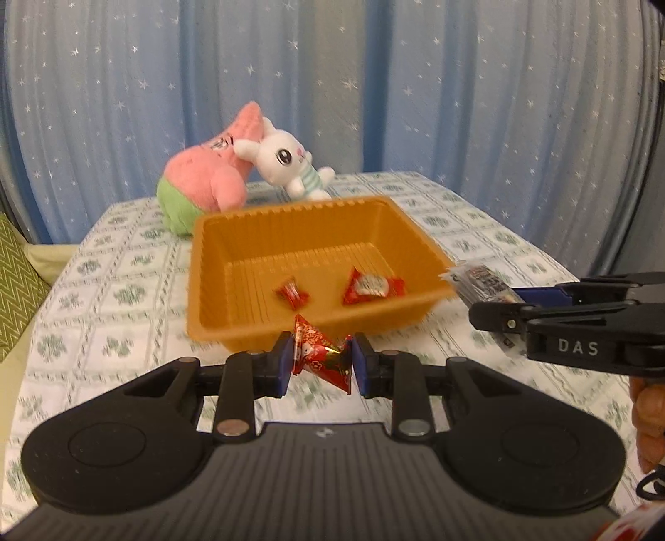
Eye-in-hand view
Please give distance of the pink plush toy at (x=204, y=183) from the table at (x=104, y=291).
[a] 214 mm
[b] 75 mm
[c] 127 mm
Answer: [a] 214 mm
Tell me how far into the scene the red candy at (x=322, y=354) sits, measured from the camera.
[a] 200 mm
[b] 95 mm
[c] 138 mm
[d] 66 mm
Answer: [c] 138 mm
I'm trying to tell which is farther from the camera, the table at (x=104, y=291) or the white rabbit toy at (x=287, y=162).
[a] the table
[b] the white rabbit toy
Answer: [b] the white rabbit toy
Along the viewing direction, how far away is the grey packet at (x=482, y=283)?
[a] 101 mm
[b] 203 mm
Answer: [b] 203 mm
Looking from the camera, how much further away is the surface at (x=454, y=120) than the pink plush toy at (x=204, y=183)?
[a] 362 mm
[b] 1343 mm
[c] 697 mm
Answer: [a] 362 mm
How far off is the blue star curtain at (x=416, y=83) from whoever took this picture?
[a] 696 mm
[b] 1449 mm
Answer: [a] 696 mm
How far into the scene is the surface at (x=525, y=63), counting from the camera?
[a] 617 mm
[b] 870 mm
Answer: [a] 617 mm
